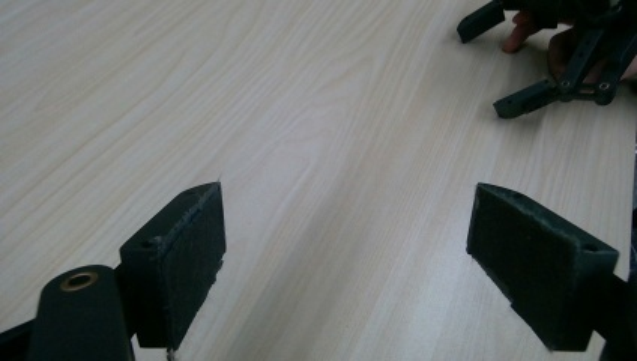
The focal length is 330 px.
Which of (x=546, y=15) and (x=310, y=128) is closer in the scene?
(x=310, y=128)

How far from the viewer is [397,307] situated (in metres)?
0.197

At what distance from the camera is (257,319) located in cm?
18.6

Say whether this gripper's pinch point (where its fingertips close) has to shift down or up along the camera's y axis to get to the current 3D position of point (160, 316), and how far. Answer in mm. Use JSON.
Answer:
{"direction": "down", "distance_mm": 21}

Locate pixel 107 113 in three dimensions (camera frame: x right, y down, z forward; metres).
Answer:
(-0.156, -0.050, 0.239)

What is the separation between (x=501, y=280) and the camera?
8.4cm

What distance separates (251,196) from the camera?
22.0cm

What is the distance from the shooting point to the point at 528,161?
26.0 centimetres

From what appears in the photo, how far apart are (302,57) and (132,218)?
0.614 feet

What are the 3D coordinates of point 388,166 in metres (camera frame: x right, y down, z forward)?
(0.052, -0.011, 0.244)

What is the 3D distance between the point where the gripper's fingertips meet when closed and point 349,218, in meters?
0.109

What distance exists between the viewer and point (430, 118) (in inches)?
10.65

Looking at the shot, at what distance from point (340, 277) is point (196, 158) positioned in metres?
0.128

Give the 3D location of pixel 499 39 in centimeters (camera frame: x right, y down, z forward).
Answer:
(18.4, -14.4, 33.0)

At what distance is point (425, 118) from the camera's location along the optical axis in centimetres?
27.0

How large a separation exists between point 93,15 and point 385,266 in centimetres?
32.2

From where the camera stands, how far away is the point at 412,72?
294mm

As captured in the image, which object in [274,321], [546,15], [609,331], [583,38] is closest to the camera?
[609,331]

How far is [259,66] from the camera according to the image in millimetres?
277

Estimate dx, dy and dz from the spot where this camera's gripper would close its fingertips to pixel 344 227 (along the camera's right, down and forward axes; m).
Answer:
(0.008, 0.024, 0.103)

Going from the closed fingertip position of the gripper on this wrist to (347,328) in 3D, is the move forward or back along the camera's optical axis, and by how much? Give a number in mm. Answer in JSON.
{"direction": "forward", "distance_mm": 75}

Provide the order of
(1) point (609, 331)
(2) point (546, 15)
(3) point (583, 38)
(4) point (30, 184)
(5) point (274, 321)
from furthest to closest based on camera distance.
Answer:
(2) point (546, 15) → (3) point (583, 38) → (4) point (30, 184) → (5) point (274, 321) → (1) point (609, 331)

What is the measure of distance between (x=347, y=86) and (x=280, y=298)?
7.03 inches

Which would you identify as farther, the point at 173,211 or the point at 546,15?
the point at 546,15

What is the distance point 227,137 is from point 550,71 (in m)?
0.309

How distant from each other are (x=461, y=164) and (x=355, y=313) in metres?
0.140
